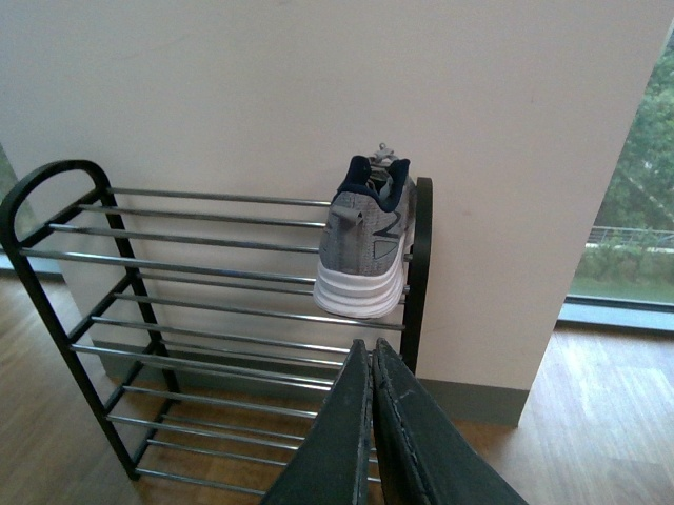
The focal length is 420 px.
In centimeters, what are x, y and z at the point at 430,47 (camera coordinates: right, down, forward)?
(10.7, -24.2, 48.0)

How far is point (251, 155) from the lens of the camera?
23.03 inches

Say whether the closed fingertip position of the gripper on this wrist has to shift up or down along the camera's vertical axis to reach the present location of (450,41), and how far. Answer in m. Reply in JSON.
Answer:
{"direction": "up", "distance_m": 0.268}

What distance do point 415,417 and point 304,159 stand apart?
53.2cm

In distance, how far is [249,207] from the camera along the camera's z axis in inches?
24.99

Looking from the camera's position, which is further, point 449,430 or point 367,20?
point 367,20

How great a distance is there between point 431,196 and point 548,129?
18.6 centimetres

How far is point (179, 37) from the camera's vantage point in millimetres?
514

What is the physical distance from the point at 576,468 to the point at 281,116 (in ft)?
2.757

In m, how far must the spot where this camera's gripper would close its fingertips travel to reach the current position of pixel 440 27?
0.474

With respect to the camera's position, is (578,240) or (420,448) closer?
(420,448)

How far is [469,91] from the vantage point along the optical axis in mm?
500

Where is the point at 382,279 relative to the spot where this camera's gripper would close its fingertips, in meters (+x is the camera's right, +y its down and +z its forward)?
(0.032, -0.003, 0.268)

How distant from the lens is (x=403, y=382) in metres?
0.081

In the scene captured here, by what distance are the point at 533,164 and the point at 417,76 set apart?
0.618ft

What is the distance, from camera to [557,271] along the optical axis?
24.36 inches

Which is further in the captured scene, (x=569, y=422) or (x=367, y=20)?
(x=569, y=422)

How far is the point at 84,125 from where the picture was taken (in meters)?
0.601

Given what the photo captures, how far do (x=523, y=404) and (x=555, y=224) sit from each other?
0.411 meters

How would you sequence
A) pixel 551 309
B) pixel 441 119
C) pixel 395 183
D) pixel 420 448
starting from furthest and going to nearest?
pixel 551 309 → pixel 441 119 → pixel 395 183 → pixel 420 448

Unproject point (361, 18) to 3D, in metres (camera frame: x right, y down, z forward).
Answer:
(0.028, -0.272, 0.472)

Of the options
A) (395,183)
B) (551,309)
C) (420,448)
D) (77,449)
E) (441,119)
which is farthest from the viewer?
(77,449)

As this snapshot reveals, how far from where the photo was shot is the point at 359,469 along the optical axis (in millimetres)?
62

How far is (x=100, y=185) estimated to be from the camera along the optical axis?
1.991 ft

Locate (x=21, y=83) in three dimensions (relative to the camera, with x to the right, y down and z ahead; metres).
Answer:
(-0.441, -0.243, 0.580)

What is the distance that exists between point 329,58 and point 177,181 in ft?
0.952

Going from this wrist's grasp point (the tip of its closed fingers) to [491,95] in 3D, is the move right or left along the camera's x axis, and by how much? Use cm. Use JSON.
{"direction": "right", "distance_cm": 17.7}
